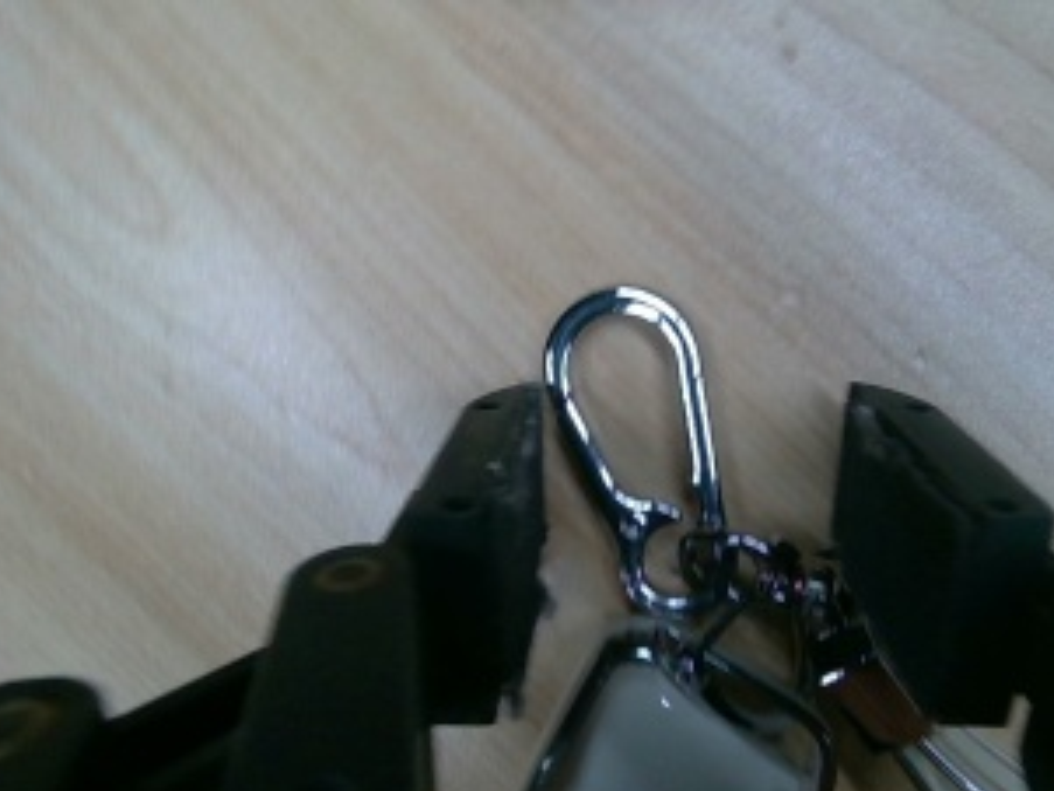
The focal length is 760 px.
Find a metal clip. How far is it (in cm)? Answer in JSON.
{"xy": [639, 516], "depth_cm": 10.9}
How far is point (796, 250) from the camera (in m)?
0.11
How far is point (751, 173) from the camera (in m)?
0.11
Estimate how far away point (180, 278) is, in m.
0.11
